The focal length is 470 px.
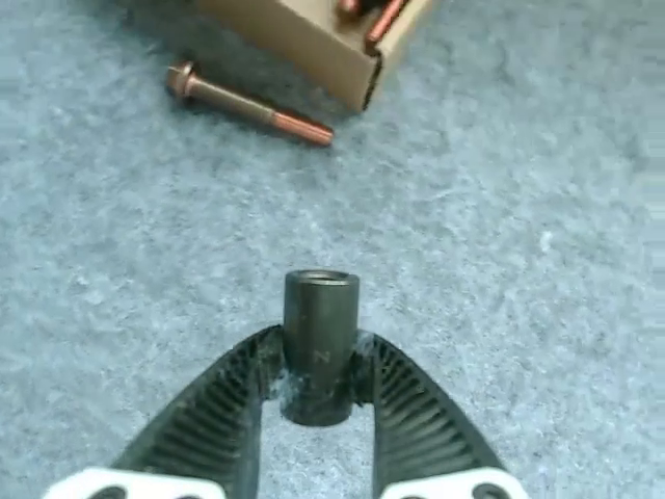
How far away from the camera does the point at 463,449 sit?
0.082 metres

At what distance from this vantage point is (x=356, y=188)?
0.699 feet

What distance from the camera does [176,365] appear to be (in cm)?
20.0

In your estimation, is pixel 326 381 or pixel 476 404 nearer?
pixel 326 381

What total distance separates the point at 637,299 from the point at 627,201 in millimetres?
47

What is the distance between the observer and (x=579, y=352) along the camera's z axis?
216 millimetres

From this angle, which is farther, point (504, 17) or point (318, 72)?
point (504, 17)

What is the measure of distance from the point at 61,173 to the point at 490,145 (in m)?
0.192

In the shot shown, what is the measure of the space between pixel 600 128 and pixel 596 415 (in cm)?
13.4

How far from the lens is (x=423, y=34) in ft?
0.725

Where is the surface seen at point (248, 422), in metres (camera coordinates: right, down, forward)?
(-0.019, 0.034, 0.091)

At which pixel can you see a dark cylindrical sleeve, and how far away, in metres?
(321,311), 0.111 metres

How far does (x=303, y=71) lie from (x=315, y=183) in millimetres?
50

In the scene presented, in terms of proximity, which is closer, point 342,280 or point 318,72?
point 342,280

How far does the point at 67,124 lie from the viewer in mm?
205

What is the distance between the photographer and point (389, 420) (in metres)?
0.092

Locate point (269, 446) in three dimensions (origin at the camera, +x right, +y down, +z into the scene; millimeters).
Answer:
(-32, 84, 201)

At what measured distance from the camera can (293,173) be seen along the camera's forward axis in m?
0.212
